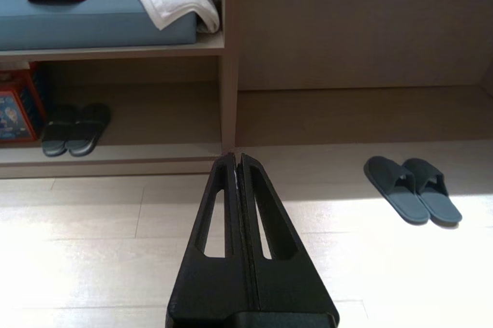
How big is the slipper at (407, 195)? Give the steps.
Physical size ≈ 25.9 cm
Edge pixels: (373, 157), (428, 219)
Size in pixels = sqrt((428 - 373)^2 + (219 - 157)^2) = 83 px
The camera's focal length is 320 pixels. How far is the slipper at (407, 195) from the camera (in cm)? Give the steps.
Distance = focal length * physical size / size in pixels = 320 * 25.9 / 83 = 99.9 cm
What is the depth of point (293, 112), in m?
1.31
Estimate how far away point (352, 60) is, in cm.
134.2
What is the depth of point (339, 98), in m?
1.38
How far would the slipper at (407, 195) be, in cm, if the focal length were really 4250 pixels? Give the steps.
Distance = focal length * physical size / size in pixels = 4250 * 25.9 / 83 = 1326.2 cm
